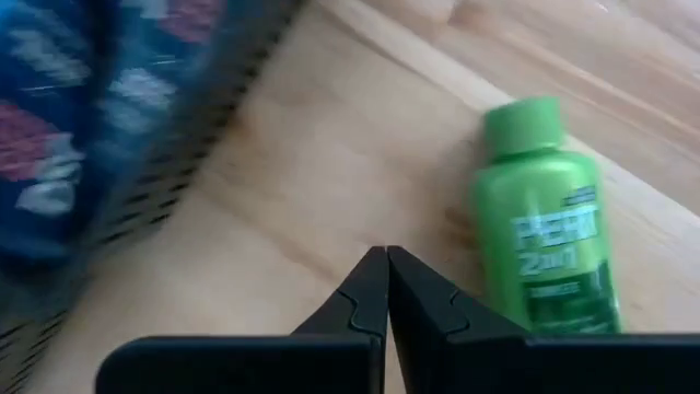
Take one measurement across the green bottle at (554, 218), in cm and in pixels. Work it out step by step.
Physical span ~ 3.8 cm
Opposite edges: (477, 231), (604, 210)
Apparent span = sqrt((604 - 477)**2 + (231 - 210)**2) = 129 px
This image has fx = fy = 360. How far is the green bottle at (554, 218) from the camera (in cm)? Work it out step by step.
Depth = focal length * physical span / apparent span = 360 * 3.8 / 129 = 10.6 cm
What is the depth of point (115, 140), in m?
0.09
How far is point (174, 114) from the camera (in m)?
0.09
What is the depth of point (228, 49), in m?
0.09
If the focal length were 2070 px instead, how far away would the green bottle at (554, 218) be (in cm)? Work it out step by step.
Depth = focal length * physical span / apparent span = 2070 * 3.8 / 129 = 61.0 cm
